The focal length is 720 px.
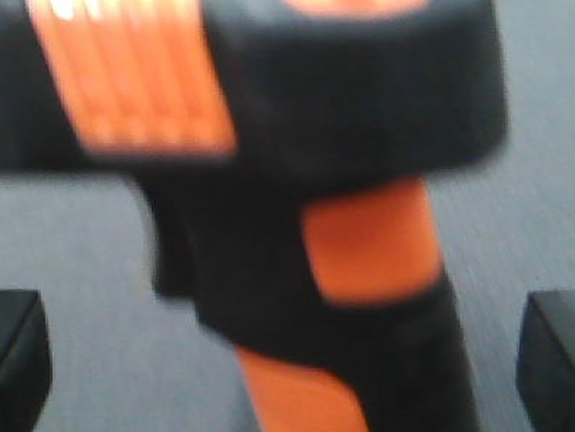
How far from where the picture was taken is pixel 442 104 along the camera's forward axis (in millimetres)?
88

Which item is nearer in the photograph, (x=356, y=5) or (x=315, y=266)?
(x=356, y=5)

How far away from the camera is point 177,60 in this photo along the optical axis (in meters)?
0.08

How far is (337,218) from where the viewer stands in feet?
0.37

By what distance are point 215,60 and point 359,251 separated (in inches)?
1.82

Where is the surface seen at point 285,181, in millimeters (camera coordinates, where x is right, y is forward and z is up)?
(0, 100, 5)

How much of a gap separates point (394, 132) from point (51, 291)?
1.008ft

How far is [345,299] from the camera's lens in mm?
122

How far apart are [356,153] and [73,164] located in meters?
0.04

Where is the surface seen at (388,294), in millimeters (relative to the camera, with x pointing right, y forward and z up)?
(17, 122, -13)

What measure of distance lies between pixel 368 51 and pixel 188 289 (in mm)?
68

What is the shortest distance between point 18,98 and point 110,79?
0.072 feet

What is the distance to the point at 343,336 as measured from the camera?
0.414ft

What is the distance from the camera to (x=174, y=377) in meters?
0.29

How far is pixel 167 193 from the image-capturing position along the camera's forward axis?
11.5 cm

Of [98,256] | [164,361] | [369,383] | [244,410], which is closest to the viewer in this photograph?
[369,383]

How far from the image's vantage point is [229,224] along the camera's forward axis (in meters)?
0.12

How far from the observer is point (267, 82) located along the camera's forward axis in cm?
8.6

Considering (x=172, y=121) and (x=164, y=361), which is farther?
(x=164, y=361)

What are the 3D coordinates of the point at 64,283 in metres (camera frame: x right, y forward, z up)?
(-0.110, 0.366, -0.033)

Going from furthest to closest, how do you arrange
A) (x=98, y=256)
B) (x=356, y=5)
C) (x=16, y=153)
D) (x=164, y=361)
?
(x=98, y=256), (x=164, y=361), (x=16, y=153), (x=356, y=5)

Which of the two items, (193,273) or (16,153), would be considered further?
(193,273)
